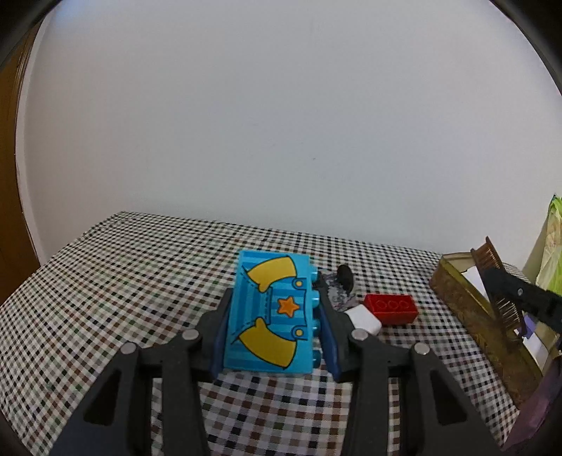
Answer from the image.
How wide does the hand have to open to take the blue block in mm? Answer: 37
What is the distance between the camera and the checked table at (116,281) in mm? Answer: 227
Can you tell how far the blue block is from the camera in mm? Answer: 92
